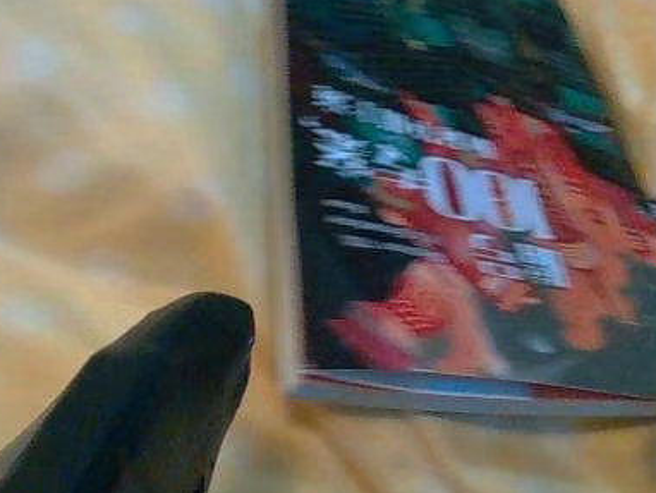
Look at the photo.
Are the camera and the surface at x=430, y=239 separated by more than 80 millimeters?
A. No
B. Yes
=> B
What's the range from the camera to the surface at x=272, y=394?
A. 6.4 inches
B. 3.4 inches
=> A
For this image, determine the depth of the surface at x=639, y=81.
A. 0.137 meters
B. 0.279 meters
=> B
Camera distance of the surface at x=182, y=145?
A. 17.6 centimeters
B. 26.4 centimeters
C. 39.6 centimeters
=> A
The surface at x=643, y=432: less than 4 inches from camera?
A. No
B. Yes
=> A
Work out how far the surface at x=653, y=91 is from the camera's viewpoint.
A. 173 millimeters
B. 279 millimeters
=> B
